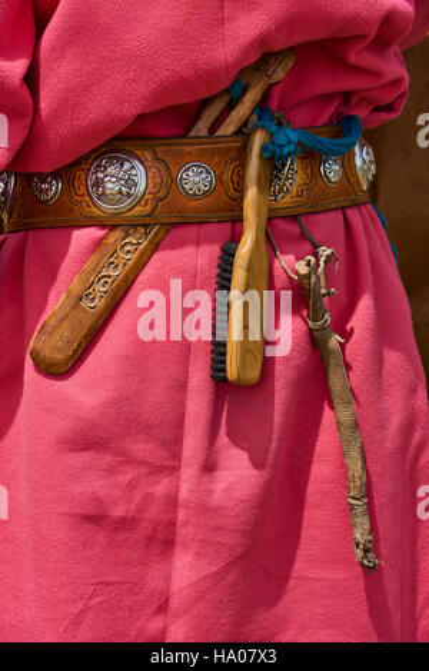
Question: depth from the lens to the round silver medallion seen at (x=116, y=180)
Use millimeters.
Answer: 947 millimeters

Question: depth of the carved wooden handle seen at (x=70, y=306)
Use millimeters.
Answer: 952 millimeters

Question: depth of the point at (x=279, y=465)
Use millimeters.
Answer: 956 millimeters

